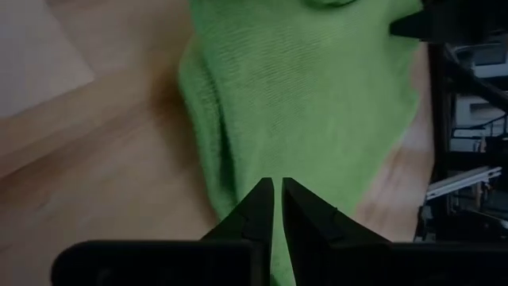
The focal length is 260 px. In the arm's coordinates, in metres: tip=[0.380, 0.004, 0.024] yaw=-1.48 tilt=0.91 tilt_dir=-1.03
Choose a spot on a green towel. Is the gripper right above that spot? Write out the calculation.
Green towel: at (300, 95)
Spot straight below the gripper: (241, 185)
Gap right in the image ≈ 0.049 m
Gap up in the image ≈ 0.050 m
Image right, in the arm's axes = (cos(yaw), sin(yaw)) = (cos(-1.48), sin(-1.48)) = (0.091, -0.996)
Image up, in the arm's axes = (-sin(yaw), cos(yaw)) = (0.996, 0.091)
Move = gap right × image right + gap up × image up = 0.049 × (0.091, -0.996) + 0.050 × (0.996, 0.091) = (0.054, -0.044) m
Target = tip + move = (0.380, 0.004) + (0.054, -0.044) = (0.434, -0.040) m
Length of the move = √(0.054² + (-0.044)²) = 0.070 m
Lined up (within 0.02 m)? 0.070 ≥ 0.02, so no
